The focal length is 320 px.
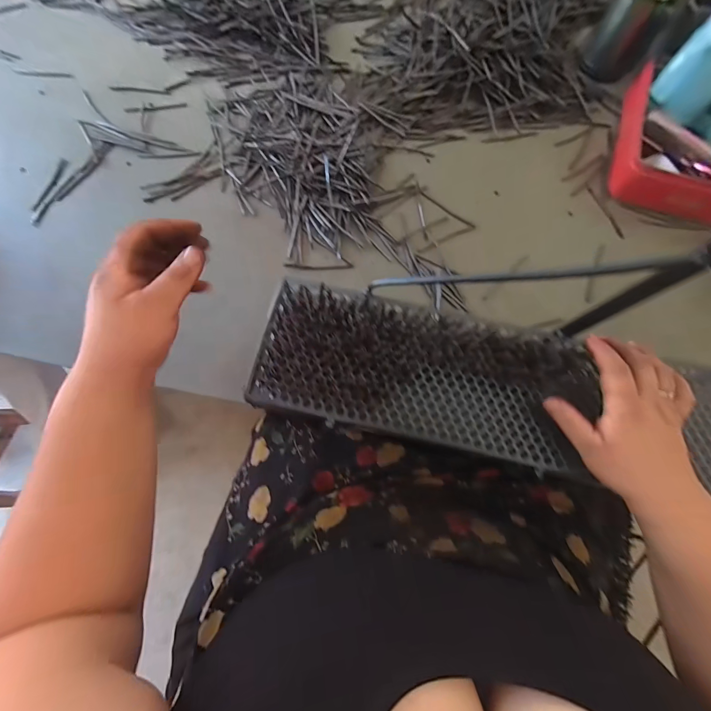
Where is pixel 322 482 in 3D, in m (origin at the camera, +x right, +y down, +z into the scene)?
(-0.042, 0.162, 0.405)

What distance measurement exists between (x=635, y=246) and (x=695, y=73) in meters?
0.247

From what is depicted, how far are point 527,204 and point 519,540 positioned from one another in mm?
465

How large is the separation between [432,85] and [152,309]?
55.5 cm

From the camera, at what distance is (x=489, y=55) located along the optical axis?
504 millimetres

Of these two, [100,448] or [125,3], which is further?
[125,3]

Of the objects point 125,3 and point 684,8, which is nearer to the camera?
point 684,8

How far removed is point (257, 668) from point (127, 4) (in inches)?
38.77

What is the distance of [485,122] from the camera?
51.0 cm

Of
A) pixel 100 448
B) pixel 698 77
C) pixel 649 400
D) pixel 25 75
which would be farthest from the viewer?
pixel 25 75

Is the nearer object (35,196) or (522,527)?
(522,527)

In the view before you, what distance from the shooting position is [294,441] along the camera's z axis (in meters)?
0.433

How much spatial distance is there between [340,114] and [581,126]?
1.303 feet

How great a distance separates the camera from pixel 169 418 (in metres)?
0.842

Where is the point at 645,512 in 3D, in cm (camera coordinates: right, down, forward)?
(25.2, 13.6, 27.6)

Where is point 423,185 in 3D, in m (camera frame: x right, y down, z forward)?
(0.104, -0.260, 0.485)

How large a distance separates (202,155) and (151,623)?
3.297ft

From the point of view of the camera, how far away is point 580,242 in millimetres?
474

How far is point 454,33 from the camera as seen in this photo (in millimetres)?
502

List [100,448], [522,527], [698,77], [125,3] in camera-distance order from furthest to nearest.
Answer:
[125,3], [698,77], [522,527], [100,448]

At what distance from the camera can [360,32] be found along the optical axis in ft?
1.881

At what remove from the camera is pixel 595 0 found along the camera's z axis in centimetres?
59.1

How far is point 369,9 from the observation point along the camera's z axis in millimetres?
586
